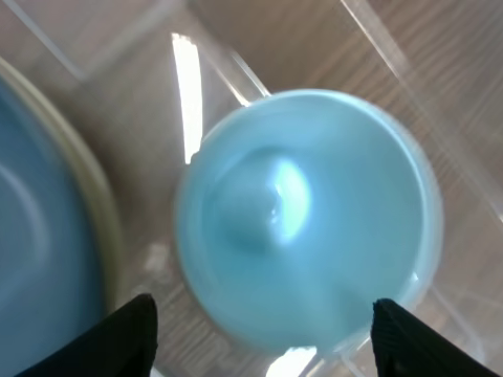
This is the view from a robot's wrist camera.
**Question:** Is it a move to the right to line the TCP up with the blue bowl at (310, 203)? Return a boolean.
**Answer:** True

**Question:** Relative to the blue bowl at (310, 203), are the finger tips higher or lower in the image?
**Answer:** Lower

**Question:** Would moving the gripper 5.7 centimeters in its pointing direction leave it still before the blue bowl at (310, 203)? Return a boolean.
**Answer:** True

